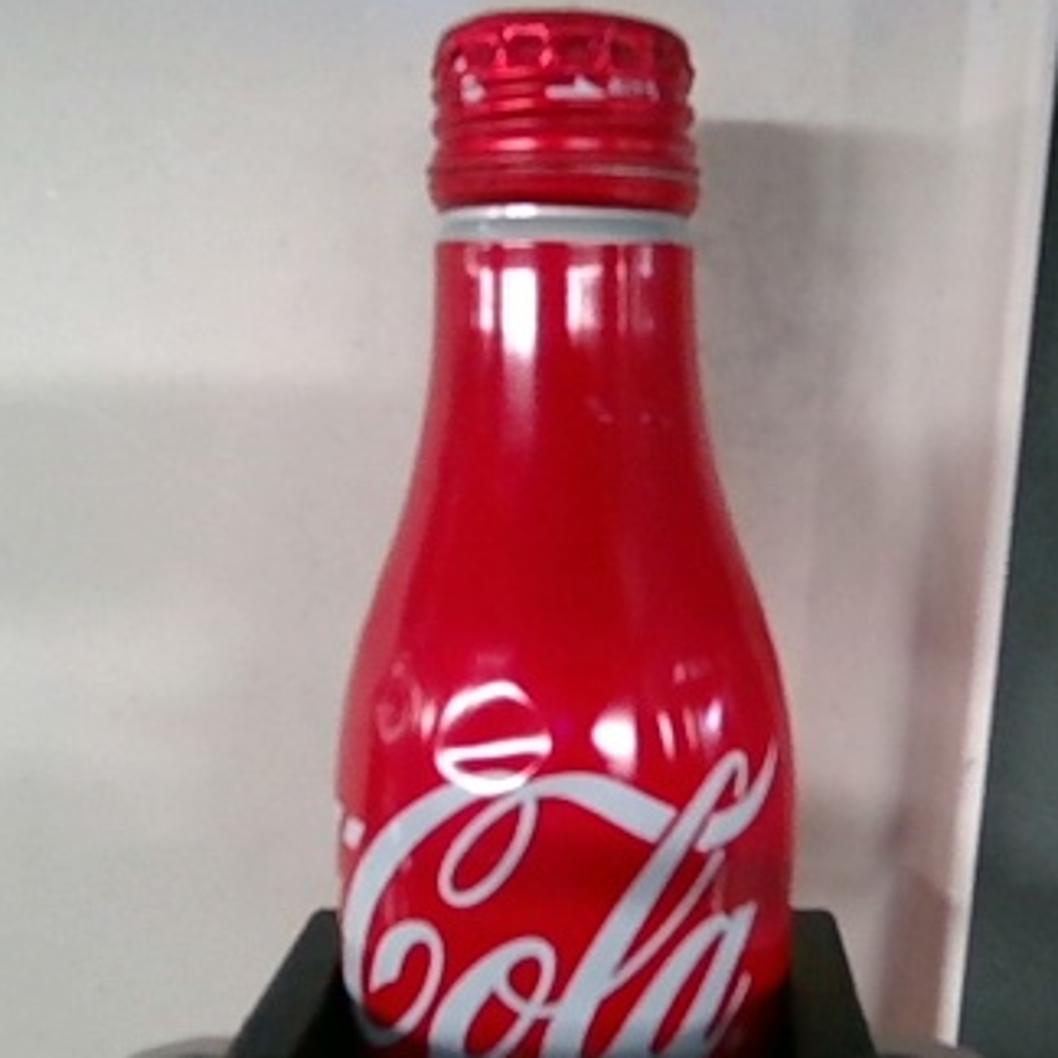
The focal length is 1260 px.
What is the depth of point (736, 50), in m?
0.167
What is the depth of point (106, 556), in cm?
18.6
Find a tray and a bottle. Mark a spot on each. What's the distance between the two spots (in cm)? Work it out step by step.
Tray: at (8, 220), depth ~ 17.9 cm
Bottle: at (566, 765), depth ~ 11.6 cm
Difference in the image plane ~ 10.7 cm
Depth difference = 17.9 - 11.6 = 6.3 cm
Total distance = sqrt(difference in the image plane**2 + depth difference**2) = sqrt(10.7**2 + 6.3**2) = 12.4 cm
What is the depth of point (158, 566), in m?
0.185
